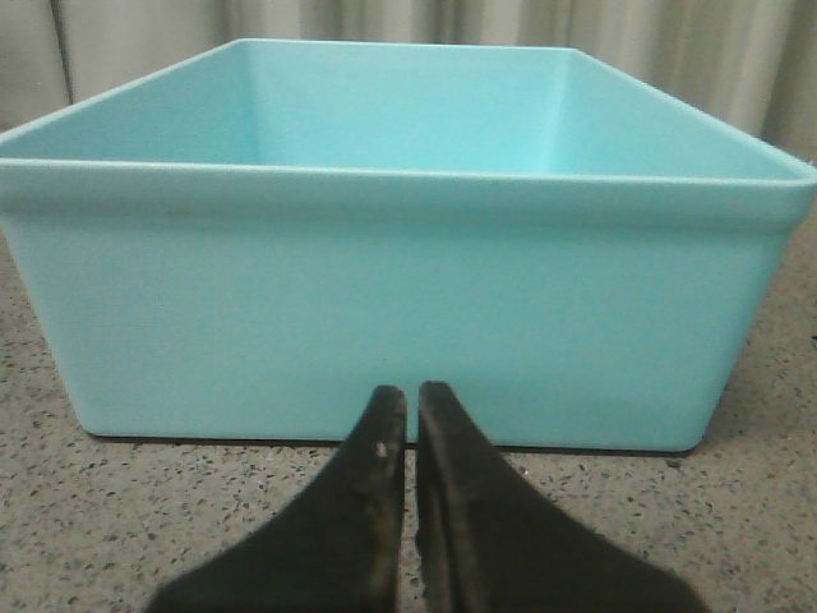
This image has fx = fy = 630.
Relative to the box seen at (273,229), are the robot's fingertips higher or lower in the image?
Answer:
lower
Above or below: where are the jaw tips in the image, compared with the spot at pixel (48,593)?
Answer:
above
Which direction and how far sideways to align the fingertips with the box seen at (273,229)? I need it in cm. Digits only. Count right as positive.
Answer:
-3.8
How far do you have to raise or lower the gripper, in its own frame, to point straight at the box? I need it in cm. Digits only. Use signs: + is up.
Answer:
2.2
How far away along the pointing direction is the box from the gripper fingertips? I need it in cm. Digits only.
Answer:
7.9
